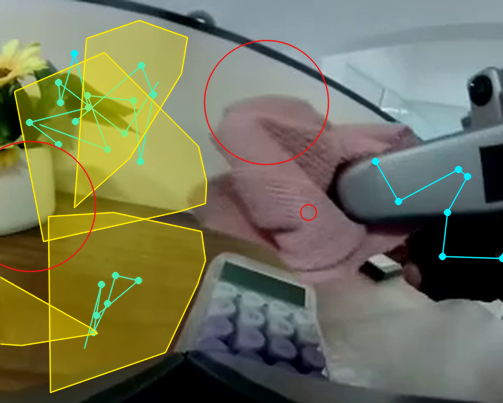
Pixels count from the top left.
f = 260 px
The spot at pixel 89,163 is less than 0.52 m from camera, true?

yep

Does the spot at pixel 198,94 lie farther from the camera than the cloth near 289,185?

yep

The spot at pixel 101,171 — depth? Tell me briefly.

Its depth is about 0.314 m.

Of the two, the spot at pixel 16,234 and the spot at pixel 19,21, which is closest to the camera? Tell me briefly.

The spot at pixel 16,234, it seems.

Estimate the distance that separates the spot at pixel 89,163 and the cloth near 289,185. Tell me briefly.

Looks like 0.315 m.

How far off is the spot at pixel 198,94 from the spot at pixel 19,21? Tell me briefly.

About 0.261 m.

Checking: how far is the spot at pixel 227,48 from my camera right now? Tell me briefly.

I'd say 0.343 m.

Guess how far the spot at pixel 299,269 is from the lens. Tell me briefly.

Estimated at 0.100 m.

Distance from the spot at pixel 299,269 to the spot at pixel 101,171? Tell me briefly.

About 0.317 m.

